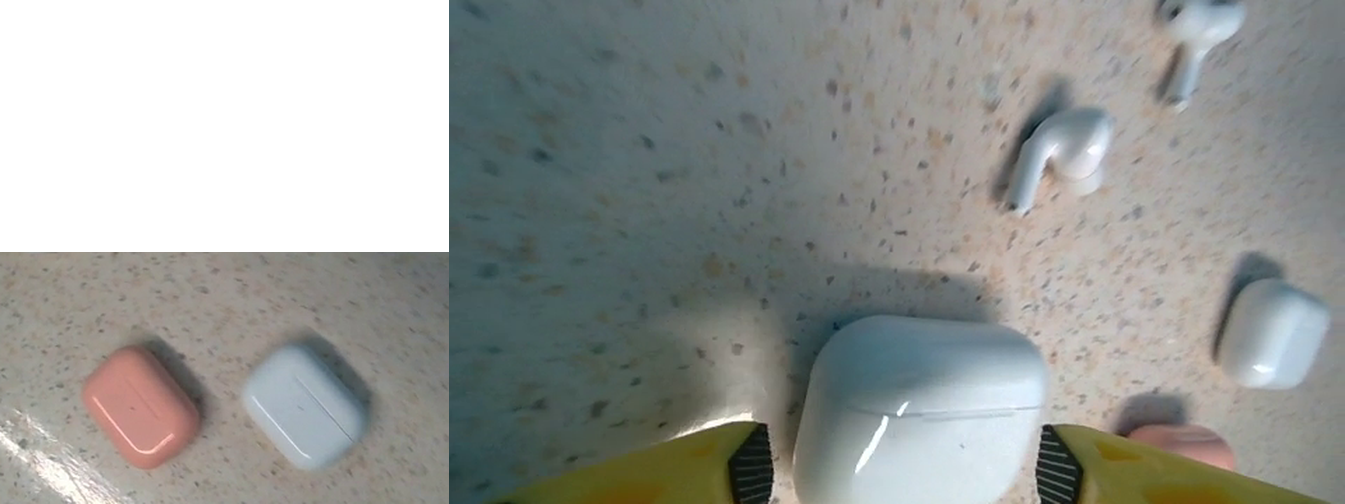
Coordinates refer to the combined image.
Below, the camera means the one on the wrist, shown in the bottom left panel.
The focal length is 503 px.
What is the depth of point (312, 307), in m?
0.258
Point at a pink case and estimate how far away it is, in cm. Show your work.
Position in the image: (141, 406)
Opposite edges: (104, 362), (177, 453)
Size in pixels = sqrt((177 - 104)**2 + (453 - 362)**2) = 117 px
Real size ~ 5.8 cm
Depth = focal length * real size / size in pixels = 503 * 5.8 / 117 = 24.9 cm
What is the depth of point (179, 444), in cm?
24.6
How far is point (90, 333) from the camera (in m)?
0.273
